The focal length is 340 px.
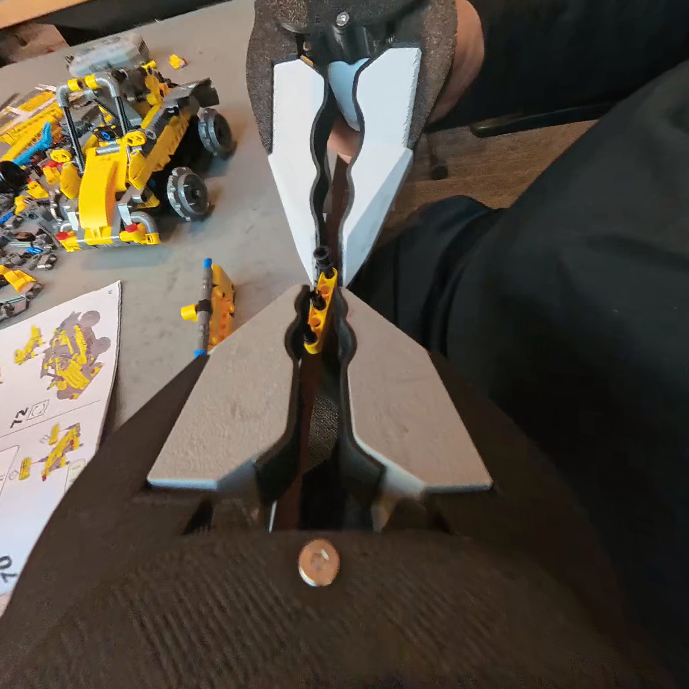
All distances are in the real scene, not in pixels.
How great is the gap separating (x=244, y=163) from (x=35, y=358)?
22.3 cm

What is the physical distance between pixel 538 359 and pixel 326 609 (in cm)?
13.9

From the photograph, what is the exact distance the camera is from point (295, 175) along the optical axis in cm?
14.9

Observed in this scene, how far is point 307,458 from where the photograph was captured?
177mm

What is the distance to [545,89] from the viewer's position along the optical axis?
0.882 feet

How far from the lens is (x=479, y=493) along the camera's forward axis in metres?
0.067

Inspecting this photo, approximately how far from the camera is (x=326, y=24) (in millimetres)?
137

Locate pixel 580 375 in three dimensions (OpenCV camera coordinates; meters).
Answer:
(0.088, 0.010, 0.138)

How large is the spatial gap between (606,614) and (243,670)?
0.163ft

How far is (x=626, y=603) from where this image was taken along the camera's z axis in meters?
0.135

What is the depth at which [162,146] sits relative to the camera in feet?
0.824

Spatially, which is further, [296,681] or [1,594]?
[1,594]

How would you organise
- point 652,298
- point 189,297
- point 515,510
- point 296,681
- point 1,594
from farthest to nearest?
point 189,297
point 1,594
point 652,298
point 515,510
point 296,681

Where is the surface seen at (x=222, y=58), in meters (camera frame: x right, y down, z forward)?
(-0.160, -0.373, 0.410)

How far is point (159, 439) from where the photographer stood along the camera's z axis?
0.232ft

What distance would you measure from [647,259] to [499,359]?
6.9 centimetres

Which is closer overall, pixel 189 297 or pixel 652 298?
pixel 652 298

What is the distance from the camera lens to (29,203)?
12.53 inches

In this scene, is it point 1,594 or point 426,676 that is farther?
point 1,594

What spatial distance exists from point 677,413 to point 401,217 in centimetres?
112.3

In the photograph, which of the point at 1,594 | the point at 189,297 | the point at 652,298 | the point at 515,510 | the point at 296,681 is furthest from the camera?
the point at 189,297

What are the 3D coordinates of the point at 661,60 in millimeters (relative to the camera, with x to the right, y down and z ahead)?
(216, -197, 238)

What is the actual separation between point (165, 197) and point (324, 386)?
202 millimetres
